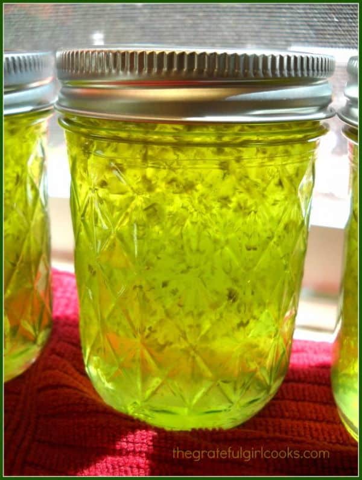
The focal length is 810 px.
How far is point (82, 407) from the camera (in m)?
0.25
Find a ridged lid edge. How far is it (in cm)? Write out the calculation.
Pixel: (189, 63)
Opposite edges: (57, 63), (334, 66)
Span in pixels = √((334 - 57)² + (66 - 63)²) = 277 px
Actual span ≈ 6.7 cm
Depth = focal length · actual span / span in pixels = 810 · 6.7 / 277 = 19.6 cm
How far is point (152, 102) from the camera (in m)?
0.20
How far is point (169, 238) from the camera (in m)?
0.22
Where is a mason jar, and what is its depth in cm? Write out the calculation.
Pixel: (349, 277)
Opposite edges: (346, 428), (352, 57)
Span in pixels = √((352 - 346)² + (428 - 57)²) = 371 px
Actual span ≈ 10.8 cm
Depth = focal length · actual span / span in pixels = 810 · 10.8 / 371 = 23.6 cm
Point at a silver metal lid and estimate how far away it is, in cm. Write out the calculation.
Pixel: (193, 84)
Opposite edges: (61, 82), (329, 87)
Span in pixels = √((329 - 61)² + (87 - 82)²) = 268 px
Actual span ≈ 6.6 cm
Depth = focal length · actual span / span in pixels = 810 · 6.6 / 268 = 19.9 cm
